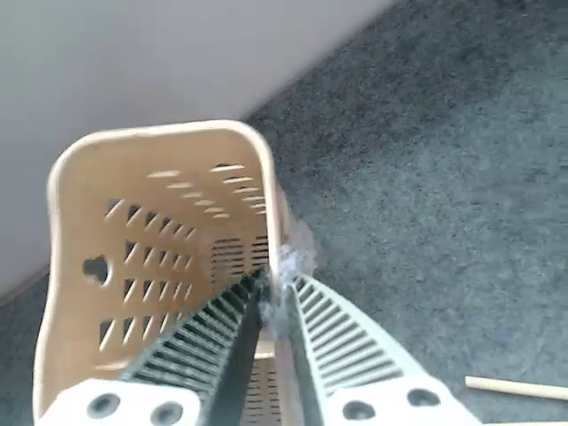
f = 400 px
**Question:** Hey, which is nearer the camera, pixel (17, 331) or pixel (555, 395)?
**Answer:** Should be pixel (555, 395).

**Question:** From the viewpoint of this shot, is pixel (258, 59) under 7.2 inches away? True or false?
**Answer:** False.

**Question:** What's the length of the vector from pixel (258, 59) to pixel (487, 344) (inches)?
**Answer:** Close to 9.5 inches.

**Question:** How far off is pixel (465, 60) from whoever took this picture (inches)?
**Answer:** I'd estimate 10.4 inches.

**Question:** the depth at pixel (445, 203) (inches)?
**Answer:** Estimated at 9.8 inches.

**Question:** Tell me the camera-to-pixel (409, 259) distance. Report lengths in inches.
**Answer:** That's 9.9 inches.

